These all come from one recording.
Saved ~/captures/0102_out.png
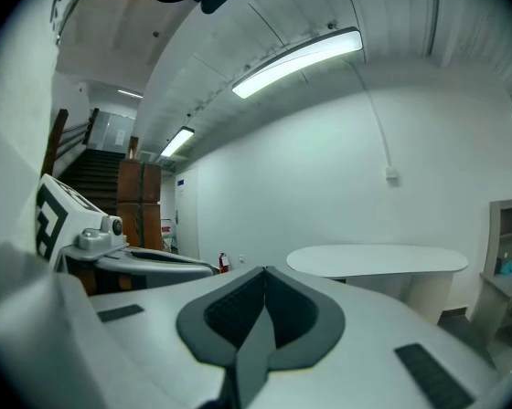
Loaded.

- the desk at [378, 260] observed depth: 62 cm
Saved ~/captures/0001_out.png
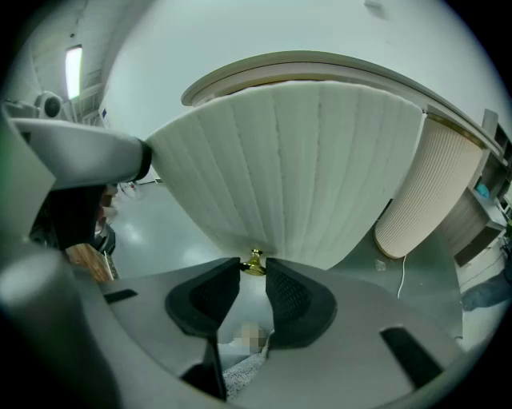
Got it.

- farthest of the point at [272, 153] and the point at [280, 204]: the point at [280, 204]
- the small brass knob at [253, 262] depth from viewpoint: 9 cm
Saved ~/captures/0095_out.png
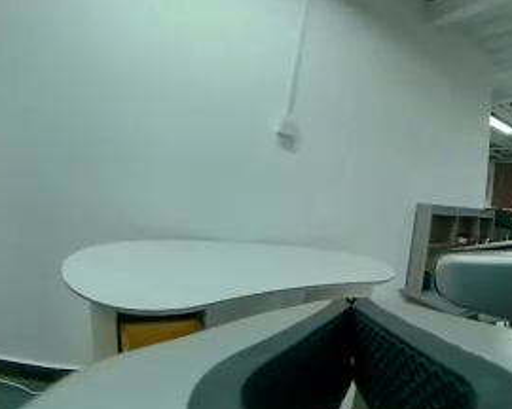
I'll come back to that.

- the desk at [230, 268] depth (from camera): 102 cm
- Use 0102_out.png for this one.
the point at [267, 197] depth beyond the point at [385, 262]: 104 cm
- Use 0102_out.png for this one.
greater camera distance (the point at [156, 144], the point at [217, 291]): the point at [156, 144]
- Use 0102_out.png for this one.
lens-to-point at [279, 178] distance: 149 cm
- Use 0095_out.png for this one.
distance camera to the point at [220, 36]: 122 cm
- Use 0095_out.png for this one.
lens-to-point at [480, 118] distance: 182 cm
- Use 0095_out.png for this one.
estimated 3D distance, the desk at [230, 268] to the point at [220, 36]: 100 cm
